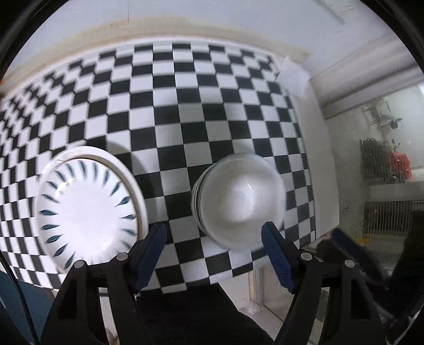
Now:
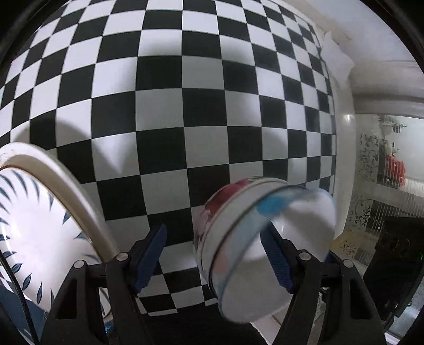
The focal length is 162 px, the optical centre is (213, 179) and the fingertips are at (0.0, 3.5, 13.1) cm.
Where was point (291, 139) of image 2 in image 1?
[256, 145]
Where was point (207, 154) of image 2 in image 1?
[199, 159]
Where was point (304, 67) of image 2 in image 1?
[263, 93]
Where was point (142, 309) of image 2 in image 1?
[156, 283]
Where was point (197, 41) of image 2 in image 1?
[185, 94]
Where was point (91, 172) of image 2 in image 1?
[131, 170]
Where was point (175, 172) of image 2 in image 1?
[180, 169]
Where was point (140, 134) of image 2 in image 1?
[159, 149]
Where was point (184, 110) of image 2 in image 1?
[183, 134]
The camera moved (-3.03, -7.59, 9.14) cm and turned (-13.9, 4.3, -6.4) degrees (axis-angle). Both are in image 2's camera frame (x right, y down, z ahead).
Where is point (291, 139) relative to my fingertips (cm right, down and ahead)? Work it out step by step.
Same point in image 1: (256, 145)
Lens distortion: too large to triangulate
Depth by eye: about 19.2 cm
Right of the camera: about 10.4 cm
Down from the camera: about -5.3 cm
From the fingertips = (right, down, depth) - fingertips = (10.4, -5.3, 19.2) - (0.0, 3.5, 13.1) = (10.4, -8.8, 6.1) cm
Would closing now pinch that exact spot? no
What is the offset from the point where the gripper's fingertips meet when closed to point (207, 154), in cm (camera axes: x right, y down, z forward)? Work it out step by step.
Same point in image 1: (199, 159)
Lens distortion: small
With the camera's turn undone = (199, 159) rotated by (13.9, -4.3, 6.4) degrees = (190, 114)
Disparity in y = 114 - 154 = -40 px
Pixels from centre = 114 - 179 = -65 px
Depth = (focal length * move down - pixels from centre * move ahead) / disparity = (162 * (-7.59) - (-65) * 9.14) / (-40) = (-1229.58 - (-594.1)) / (-40) = -635.48 / (-40) = 15.9 cm
Right of the camera = (x - centre x) * depth / focal length = (207 - 213) * 15.9 / 162 = -0.6 cm
Down from the camera = (y - centre y) * depth / focal length = (154 - 179) * 15.9 / 162 = -2.5 cm
From the fingertips = (right, down, depth) - fingertips = (-0.6, -2.5, 15.9) - (0.0, 3.5, 13.1) = (-0.6, -6.0, 2.8) cm
Would closing now pinch that exact spot? no
